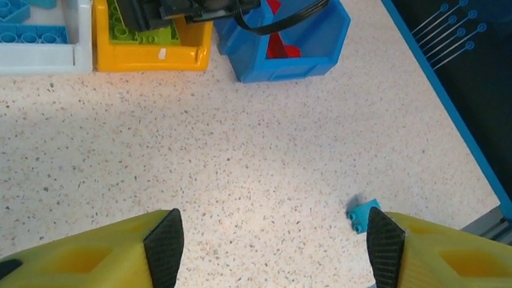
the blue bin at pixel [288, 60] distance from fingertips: 35.5 cm
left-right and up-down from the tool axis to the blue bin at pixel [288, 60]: 1.5 cm right / 7.0 cm down
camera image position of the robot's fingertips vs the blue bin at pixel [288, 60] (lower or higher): lower
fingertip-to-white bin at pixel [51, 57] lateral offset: 20.6 cm left
